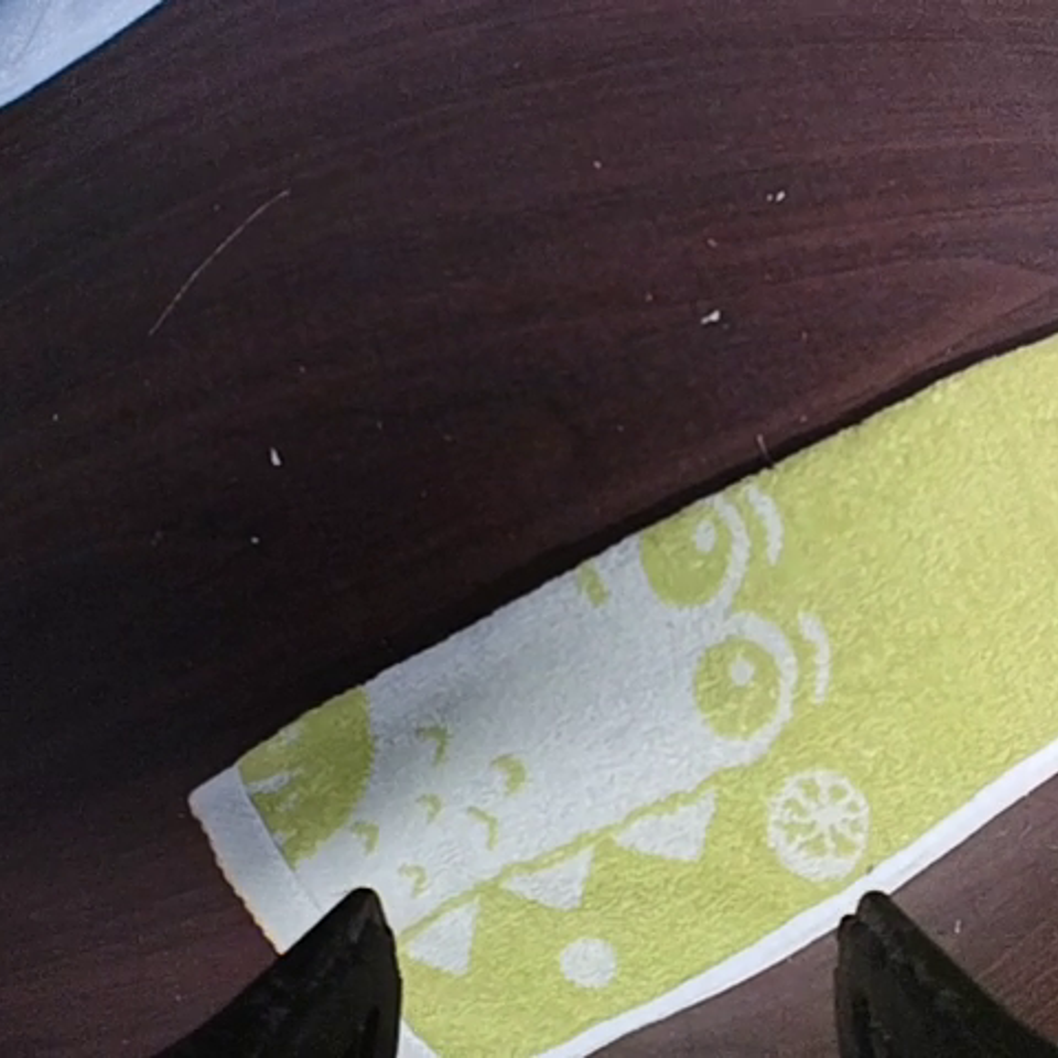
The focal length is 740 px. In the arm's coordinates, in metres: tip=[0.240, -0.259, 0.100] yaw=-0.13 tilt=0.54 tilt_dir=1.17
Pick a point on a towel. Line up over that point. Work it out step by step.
Towel: pixel (631, 787)
Going straight down, the gripper lands at: (562, 799)
Gap right in the picture ~ 0.017 m
Gap up in the picture ~ 0.002 m
Picture right, in the arm's axes = (cos(yaw), sin(yaw)) = (cos(-0.13), sin(-0.13)) = (0.992, -0.130)
Picture up, in the arm's axes = (-sin(yaw), cos(yaw)) = (0.130, 0.992)
Move = gap right * picture right + gap up * picture up = 0.017 * (0.992, -0.130) + 0.002 * (0.130, 0.992) = (0.017, 0.000) m
Goal = tip + move = (0.240, -0.259) + (0.017, 0.000) = (0.257, -0.259) m
Length of the move = sqrt(0.017**2 + 0.000**2) = 0.017 m
Lined up before the move (within 0.02 m)? 0.017 < 0.02, so yes
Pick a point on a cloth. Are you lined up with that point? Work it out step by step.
Cloth: pixel (65, 31)
Going straight down, the gripper lands at: (562, 799)
Gap right in the picture ~ -0.179 m
Gap up in the picture ~ 0.236 m
Picture right, in the arm's axes = (cos(yaw), sin(yaw)) = (cos(-0.13), sin(-0.13)) = (0.992, -0.130)
Picture up, in the arm's axes = (-sin(yaw), cos(yaw)) = (0.130, 0.992)
Move = gap right * picture right + gap up * picture up = -0.179 * (0.992, -0.130) + 0.236 * (0.130, 0.992) = (-0.147, 0.257) m
Goal = tip + move = (0.240, -0.259) + (-0.147, 0.257) = (0.093, -0.002) m
Length of the move = sqrt((-0.147)**2 + 0.257**2) = 0.296 m
Lined up (within 0.02 m)? 0.296 >= 0.02, so no
